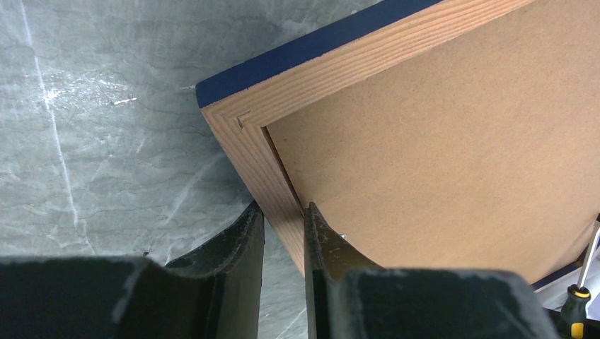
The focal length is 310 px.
Distance of the screwdriver @ (574, 316) from the gripper fingertips? around 44.6cm
